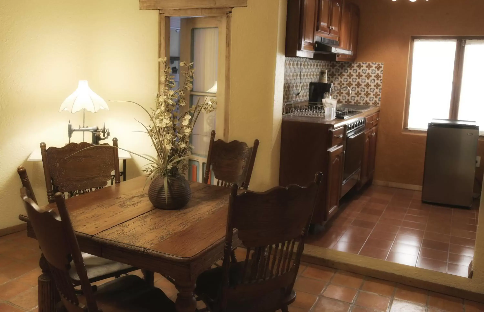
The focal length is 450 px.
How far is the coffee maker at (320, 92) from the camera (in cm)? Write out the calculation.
Endpoints: (308, 90), (331, 90)
True size ~ 25.0 cm
Apparent size = 331 - 308 = 23 px
Distance = focal length * true size / apparent size = 450 * 25.0 / 23 = 489.1 cm
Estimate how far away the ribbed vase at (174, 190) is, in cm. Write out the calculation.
Endpoints: (148, 192), (191, 192)
True size ~ 22.6 cm
Apparent size = 191 - 148 = 43 px
Distance = focal length * true size / apparent size = 450 * 22.6 / 43 = 236.5 cm
